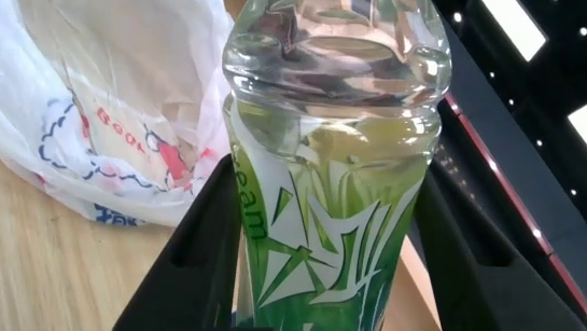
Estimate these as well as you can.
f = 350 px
**how far away is the shopping bag at (x=57, y=100) from the camera in this shot**
225 mm

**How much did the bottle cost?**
Can't tell from the photo

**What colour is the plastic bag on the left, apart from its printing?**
White

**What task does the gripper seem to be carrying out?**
Gripping a plastic bottle

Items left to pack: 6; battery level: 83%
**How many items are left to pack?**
6 items

